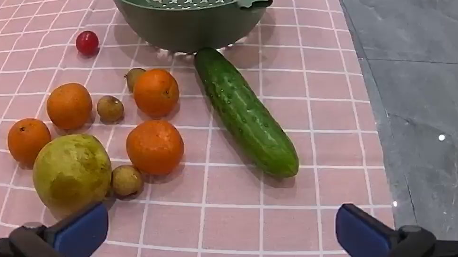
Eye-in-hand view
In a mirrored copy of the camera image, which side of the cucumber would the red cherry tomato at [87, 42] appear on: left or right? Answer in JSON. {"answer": "right"}
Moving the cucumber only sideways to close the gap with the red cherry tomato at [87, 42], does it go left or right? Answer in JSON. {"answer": "left"}
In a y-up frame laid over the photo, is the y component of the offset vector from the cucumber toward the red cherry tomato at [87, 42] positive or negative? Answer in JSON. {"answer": "positive"}
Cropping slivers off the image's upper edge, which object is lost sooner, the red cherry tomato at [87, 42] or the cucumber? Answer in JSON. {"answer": "the red cherry tomato"}
